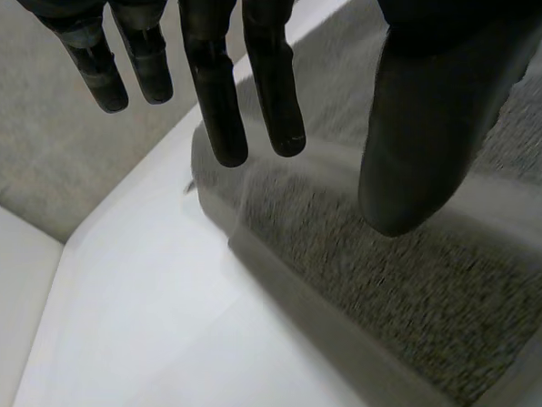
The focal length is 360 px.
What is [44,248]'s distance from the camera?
0.63 metres

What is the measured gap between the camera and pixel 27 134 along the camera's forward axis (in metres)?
0.61

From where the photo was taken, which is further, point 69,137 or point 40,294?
point 69,137

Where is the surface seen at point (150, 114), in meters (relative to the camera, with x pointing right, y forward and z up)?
(-0.228, 0.668, 0.168)

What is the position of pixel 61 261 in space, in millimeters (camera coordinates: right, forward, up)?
(-365, 609, -101)

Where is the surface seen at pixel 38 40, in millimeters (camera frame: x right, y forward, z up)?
(-378, 567, 265)

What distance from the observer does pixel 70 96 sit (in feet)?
2.00

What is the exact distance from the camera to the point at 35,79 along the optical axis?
585 millimetres

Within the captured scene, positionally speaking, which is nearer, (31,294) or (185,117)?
(31,294)

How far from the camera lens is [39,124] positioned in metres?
0.61

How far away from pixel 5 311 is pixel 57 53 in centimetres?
41.2

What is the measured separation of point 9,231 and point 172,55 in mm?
414

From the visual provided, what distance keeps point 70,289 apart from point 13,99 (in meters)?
0.35

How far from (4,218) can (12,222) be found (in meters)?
0.01

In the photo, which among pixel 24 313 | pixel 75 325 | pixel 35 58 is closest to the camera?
pixel 75 325

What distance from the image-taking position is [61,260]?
60.9cm

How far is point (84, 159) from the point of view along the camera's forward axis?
656 mm

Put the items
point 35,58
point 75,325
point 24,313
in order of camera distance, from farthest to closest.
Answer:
1. point 35,58
2. point 24,313
3. point 75,325

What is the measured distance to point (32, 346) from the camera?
1.423 ft

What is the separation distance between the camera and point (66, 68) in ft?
1.95

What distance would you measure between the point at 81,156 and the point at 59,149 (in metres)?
0.04

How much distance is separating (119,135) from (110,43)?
15.9 cm

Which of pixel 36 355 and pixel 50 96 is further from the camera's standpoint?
pixel 50 96
